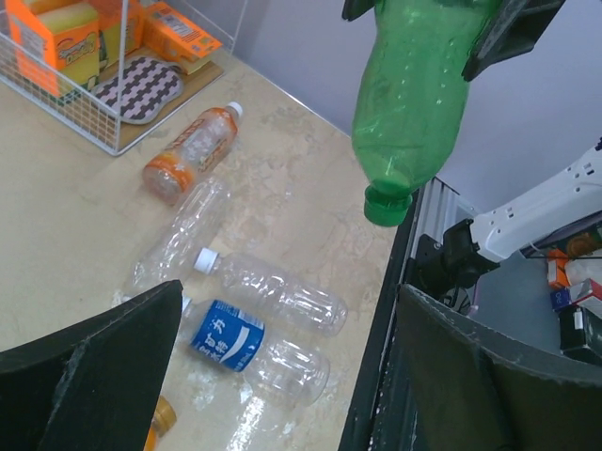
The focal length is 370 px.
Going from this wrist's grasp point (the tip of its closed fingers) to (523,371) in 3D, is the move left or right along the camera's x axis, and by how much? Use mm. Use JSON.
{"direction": "right", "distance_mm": 46}

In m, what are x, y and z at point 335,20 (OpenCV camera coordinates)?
(0.054, -0.398, 0.694)

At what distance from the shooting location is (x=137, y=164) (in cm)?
53.3

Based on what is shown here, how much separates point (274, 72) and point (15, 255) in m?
0.61

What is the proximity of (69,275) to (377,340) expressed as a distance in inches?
17.00

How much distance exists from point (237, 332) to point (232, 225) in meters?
0.19

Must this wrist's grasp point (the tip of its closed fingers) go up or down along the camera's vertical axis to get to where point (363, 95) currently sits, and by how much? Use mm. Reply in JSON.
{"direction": "up", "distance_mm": 98}

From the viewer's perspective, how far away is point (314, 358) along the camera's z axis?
1.456ft

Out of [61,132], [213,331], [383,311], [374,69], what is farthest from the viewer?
[383,311]

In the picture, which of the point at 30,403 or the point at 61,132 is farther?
the point at 61,132

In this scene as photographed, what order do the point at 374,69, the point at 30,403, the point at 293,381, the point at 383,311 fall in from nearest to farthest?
1. the point at 30,403
2. the point at 374,69
3. the point at 293,381
4. the point at 383,311

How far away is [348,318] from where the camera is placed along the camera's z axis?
56.8 cm

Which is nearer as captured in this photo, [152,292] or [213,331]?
[152,292]

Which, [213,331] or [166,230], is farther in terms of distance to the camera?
[166,230]

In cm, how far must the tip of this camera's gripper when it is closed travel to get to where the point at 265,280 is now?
33.0

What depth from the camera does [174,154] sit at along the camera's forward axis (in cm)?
49.3

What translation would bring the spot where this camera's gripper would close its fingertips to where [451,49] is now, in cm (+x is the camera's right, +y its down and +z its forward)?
(7.4, -10.7, 1.8)

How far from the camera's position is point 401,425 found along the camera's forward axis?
0.51 m

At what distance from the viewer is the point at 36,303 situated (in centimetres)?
39.4

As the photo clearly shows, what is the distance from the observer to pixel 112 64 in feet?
1.91

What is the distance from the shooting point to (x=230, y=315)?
16.61 inches

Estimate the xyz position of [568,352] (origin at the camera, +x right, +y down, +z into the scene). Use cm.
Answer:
(52.8, 25.1, 73.1)

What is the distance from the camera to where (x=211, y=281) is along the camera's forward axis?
495 mm

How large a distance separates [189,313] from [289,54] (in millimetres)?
585

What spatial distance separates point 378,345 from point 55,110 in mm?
582

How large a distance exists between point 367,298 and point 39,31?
1.857 feet

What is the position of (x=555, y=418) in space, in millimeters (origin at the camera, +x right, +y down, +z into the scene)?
(37, 28, 54)
